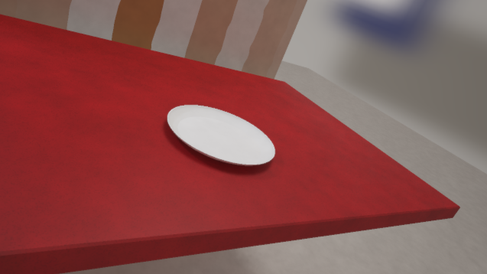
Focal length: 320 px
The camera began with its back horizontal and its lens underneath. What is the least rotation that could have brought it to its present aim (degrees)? Around 67 degrees.
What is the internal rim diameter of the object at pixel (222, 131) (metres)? Around 0.173 m.
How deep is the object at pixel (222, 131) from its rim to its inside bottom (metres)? Around 0.012 m.
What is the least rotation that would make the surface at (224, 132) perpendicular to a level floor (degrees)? Around 90 degrees.
